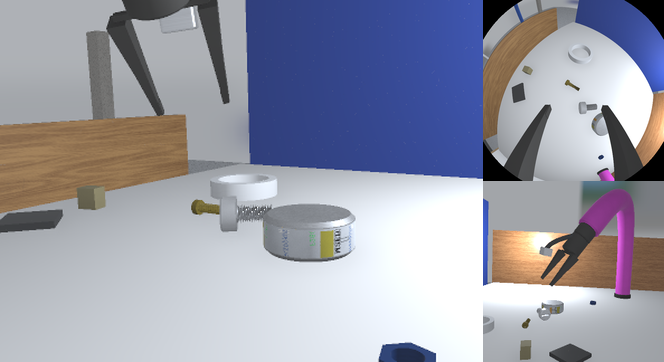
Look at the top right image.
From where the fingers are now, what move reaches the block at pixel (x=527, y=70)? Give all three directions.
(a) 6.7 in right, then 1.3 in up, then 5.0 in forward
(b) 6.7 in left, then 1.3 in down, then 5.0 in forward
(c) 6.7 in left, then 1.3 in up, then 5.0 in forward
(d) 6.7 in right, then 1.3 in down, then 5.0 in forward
c
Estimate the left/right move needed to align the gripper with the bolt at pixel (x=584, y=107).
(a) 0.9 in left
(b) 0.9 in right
b
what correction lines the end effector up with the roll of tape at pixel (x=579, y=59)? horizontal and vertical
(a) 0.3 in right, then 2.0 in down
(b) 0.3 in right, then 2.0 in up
b
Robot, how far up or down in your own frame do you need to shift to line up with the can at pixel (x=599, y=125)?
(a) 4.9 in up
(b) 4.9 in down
b
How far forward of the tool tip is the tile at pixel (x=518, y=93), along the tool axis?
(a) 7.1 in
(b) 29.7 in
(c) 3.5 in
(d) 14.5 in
c
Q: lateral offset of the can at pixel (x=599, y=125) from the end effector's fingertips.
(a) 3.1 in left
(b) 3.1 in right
b
